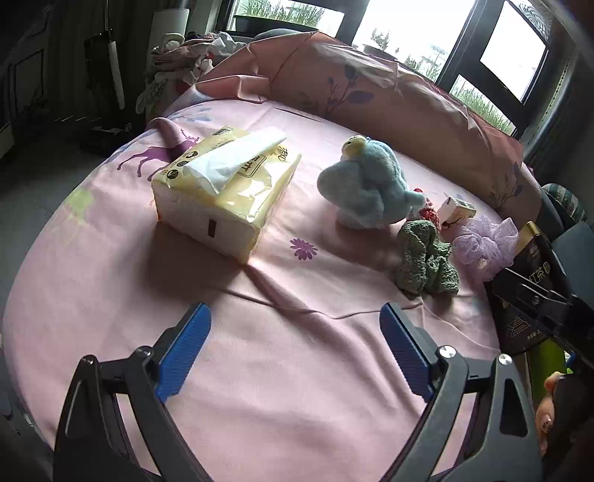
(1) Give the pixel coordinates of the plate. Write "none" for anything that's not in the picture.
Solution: none
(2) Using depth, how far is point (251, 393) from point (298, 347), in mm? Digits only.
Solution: 47
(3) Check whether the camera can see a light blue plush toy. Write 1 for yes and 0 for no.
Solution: 1
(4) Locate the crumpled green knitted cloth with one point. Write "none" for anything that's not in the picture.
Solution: (425, 260)
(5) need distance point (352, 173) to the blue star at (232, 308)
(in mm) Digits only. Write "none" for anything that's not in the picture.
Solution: none
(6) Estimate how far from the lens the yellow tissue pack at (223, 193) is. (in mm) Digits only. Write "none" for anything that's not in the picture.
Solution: 144
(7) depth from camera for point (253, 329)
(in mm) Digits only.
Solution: 146
